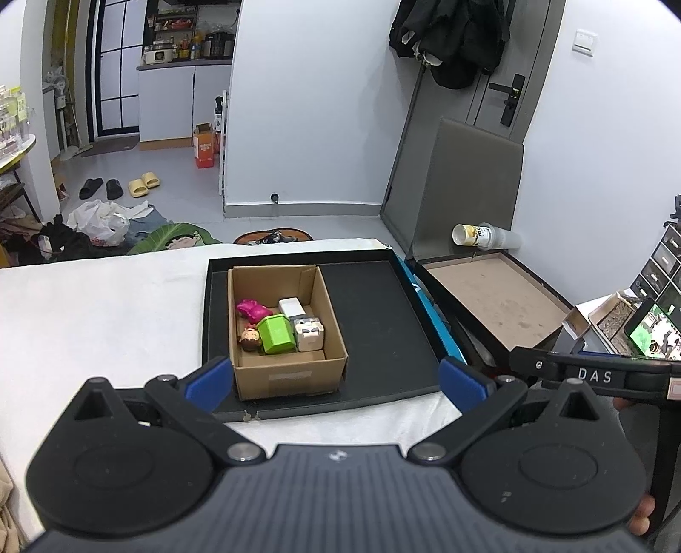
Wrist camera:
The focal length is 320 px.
Does the photo show a pink toy?
yes
How far from the camera would you say the black tray near (383, 336) is? (in centimetres)
59.1 cm
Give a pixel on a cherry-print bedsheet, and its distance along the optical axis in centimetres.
This image doesn't seem to have a cherry-print bedsheet in it.
At which pixel can you see the green block, and how far away, in centimetres?
(277, 334), 49.0 cm
